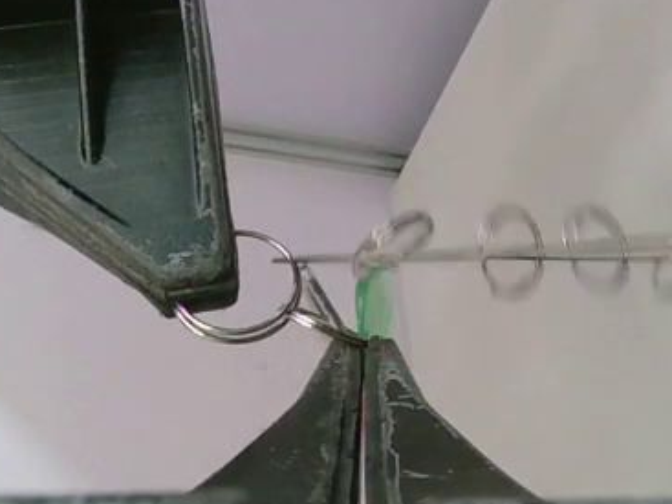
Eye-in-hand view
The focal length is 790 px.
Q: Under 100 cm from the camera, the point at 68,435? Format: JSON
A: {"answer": true}
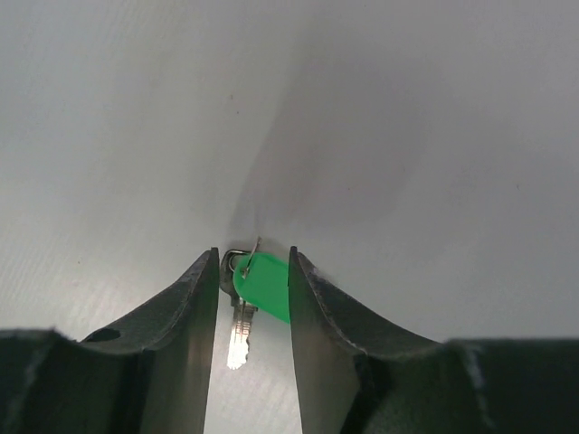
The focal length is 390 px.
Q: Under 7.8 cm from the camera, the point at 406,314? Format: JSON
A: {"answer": false}
